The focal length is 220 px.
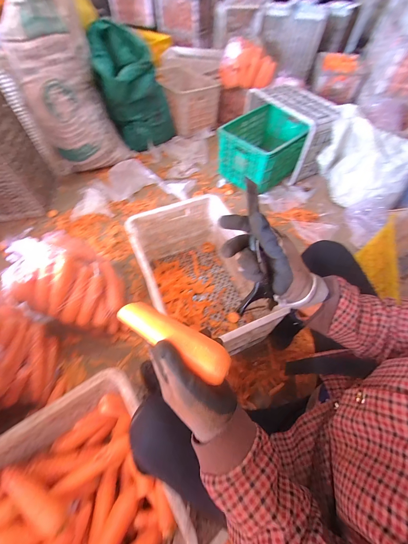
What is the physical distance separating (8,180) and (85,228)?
33.5cm

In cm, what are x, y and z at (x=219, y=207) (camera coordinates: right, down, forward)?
(6.4, -26.3, 87.4)

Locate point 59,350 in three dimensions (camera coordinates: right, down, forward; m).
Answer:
(-0.506, 0.276, 0.758)

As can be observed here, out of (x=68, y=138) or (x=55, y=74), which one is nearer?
(x=55, y=74)

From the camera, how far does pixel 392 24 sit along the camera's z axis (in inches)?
61.10

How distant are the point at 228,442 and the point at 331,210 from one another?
128.3cm

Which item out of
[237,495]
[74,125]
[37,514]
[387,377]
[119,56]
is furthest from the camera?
[119,56]

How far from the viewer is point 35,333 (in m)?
0.64

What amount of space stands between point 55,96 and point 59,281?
3.122 feet

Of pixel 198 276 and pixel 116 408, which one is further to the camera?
pixel 198 276

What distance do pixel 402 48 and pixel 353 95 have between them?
574 mm

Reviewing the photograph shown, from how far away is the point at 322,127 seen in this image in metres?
1.08

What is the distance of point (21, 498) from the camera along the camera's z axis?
17.36 inches

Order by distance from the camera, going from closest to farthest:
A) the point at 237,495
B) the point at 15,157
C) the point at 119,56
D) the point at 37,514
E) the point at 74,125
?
the point at 237,495 < the point at 37,514 < the point at 15,157 < the point at 74,125 < the point at 119,56

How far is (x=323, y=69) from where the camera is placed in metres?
1.95

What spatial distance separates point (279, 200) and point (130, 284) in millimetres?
918

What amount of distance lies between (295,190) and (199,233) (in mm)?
714

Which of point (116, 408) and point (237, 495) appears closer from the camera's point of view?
point (237, 495)

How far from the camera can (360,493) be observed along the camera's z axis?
0.21 metres

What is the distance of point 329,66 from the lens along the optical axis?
192.9 cm

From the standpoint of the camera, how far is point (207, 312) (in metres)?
0.84

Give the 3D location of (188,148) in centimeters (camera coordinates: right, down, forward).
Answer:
(-10.6, -86.3, 150.8)

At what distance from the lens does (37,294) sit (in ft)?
2.13
